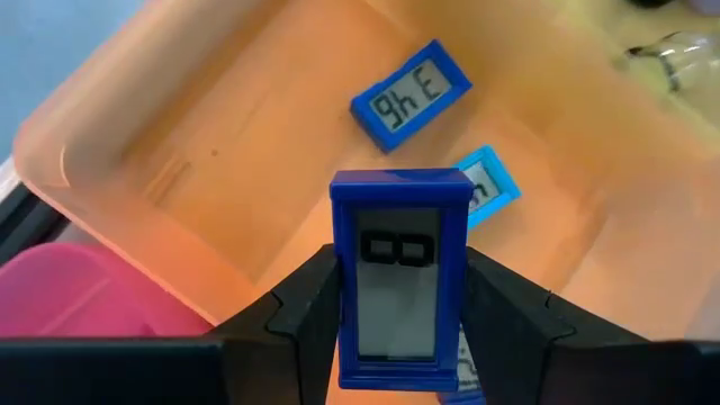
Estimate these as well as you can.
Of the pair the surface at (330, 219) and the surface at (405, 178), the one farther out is the surface at (330, 219).
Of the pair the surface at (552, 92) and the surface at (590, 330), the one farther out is the surface at (552, 92).
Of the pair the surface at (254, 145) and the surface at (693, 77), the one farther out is the surface at (693, 77).
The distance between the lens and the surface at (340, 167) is 8.1 in.
